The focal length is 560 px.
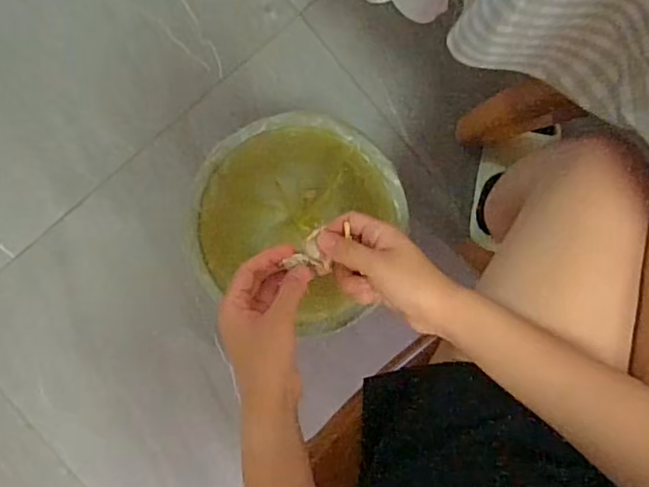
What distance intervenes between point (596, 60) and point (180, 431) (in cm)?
84.3

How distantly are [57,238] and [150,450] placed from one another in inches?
15.77

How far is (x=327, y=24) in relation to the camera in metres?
0.932

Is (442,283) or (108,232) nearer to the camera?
(442,283)

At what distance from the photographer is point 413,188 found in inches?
38.54

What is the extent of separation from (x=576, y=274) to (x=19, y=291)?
34.60 inches

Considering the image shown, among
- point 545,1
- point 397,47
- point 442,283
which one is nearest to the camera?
point 545,1

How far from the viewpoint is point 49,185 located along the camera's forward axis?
943 mm

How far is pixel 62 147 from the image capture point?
943 mm

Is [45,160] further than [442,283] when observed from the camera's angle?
Yes

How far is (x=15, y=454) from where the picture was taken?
99.1cm

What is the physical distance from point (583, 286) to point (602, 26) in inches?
7.51

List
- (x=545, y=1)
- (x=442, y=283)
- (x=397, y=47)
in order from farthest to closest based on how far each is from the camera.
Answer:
(x=397, y=47), (x=442, y=283), (x=545, y=1)

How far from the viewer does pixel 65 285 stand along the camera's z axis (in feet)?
3.124

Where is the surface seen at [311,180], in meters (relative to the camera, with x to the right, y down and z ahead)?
(-0.022, -0.100, 0.887)

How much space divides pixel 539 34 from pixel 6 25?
929 millimetres

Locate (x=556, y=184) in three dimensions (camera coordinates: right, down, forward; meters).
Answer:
(0.188, -0.049, 0.465)

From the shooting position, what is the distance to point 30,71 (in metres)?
0.951

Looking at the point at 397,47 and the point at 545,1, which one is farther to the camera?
the point at 397,47

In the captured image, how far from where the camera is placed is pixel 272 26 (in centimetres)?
93.2

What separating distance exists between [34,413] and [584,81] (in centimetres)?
98.4

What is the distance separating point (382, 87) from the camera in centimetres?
94.7

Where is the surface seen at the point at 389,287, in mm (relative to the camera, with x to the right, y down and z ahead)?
(48, 33, 425)
